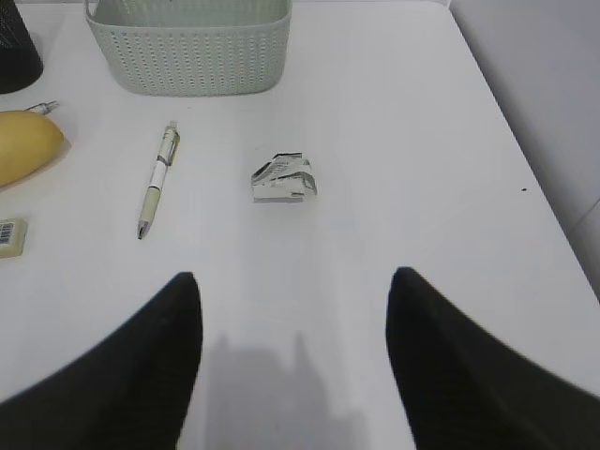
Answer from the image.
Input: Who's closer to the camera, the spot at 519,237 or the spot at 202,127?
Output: the spot at 519,237
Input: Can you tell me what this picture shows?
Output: A robot gripper's two dark fingers reach over a white table with a pen, a crumpled silvery item, a grey-green basket and a few other things on it.
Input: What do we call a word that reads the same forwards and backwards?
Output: It is called a palindrome.
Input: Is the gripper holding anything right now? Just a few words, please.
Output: No, nothing
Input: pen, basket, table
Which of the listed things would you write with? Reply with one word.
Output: Pen
